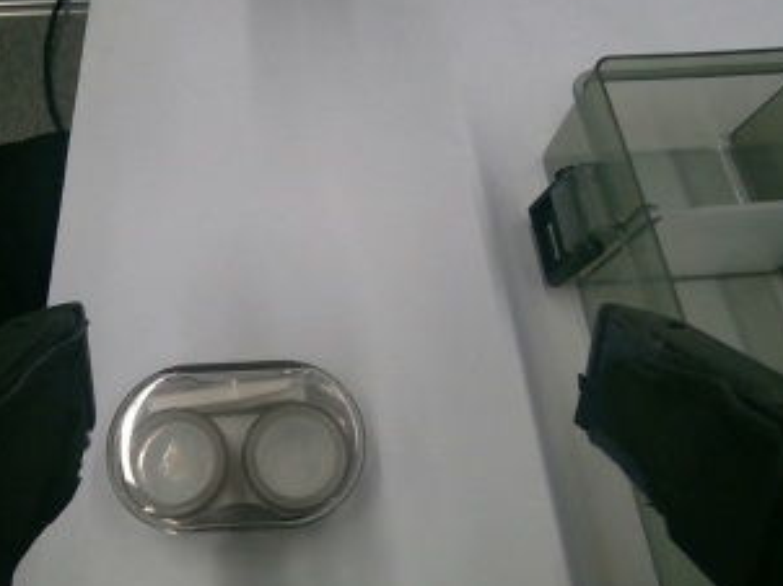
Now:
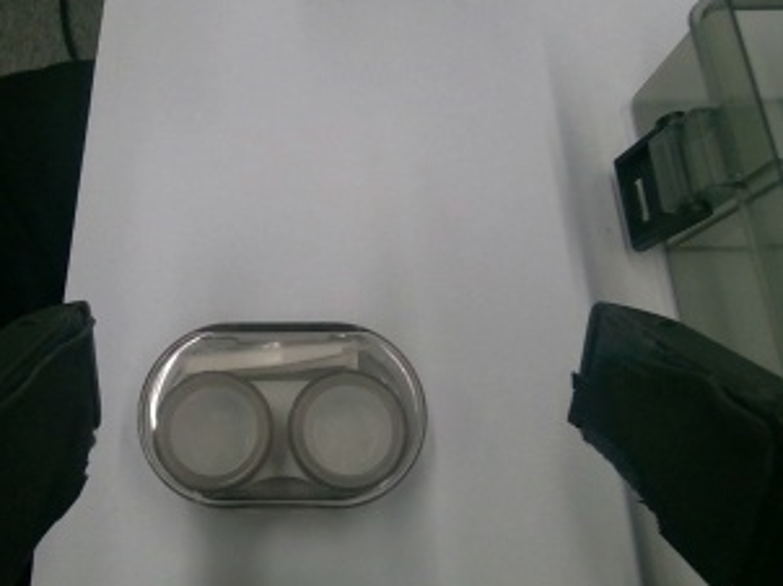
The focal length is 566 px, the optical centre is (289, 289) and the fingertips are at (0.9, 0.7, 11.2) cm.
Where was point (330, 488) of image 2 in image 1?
[281, 510]
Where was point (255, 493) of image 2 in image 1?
[213, 518]
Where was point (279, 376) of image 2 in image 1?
[234, 411]
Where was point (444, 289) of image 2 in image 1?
[384, 327]
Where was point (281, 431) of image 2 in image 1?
[236, 461]
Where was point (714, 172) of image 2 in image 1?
[600, 216]
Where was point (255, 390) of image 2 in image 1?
[212, 424]
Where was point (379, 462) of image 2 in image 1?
[324, 485]
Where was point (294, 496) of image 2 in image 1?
[248, 519]
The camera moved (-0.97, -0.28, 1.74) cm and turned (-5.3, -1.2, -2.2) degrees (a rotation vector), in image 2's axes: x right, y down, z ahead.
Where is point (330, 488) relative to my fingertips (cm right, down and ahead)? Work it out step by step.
In image 1: (281, 510)
Lens distortion: small
Without the rotation = (281, 510) rotated by (5.3, 1.2, 2.2) degrees = (286, 451)
Parallax in x = 286 - 330 = -44 px
Pixels from centre = 286 - 289 = -3 px
Depth = (focal length * move right - pixels from centre * move ahead) / parallax = (566 * (-0.97) - (-3) * 1.74) / (-44) = (-549.02 - (-5.22)) / (-44) = -543.8 / (-44) = 12.4 cm
Right of the camera = (x - centre x) * depth / focal length = (330 - 289) * 12.4 / 566 = 0.9 cm
Down from the camera = (y - centre y) * depth / focal length = (488 - 289) * 12.4 / 566 = 4.4 cm
From the fingertips = (right, down, depth) - fingertips = (0.9, 4.4, 12.4) - (0.9, 0.7, 11.2) = (0.0, 3.7, 1.2) cm
Would the fingertips close on that exact spot? no
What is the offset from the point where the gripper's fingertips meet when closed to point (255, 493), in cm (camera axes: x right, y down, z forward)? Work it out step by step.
In image 1: (213, 518)
Lens distortion: small
Without the rotation = (213, 518) rotated by (5.3, 1.2, 2.2) degrees = (220, 456)
Parallax in y = 456 - 493 = -37 px
Pixels from centre = 456 - 289 = 167 px
Depth = (focal length * move down - pixels from centre * move ahead) / parallax = (566 * (-0.28) - 167 * 1.74) / (-37) = (-158.48 - 290.58) / (-37) = -449.06 / (-37) = 12.1 cm
Right of the camera = (x - centre x) * depth / focal length = (255 - 289) * 12.1 / 566 = -0.7 cm
Down from the camera = (y - centre y) * depth / focal length = (493 - 289) * 12.1 / 566 = 4.4 cm
From the fingertips = (right, down, depth) - fingertips = (-0.7, 4.4, 12.1) - (0.9, 0.7, 11.2) = (-1.6, 3.7, 0.9) cm
Would the fingertips close on that exact spot? no
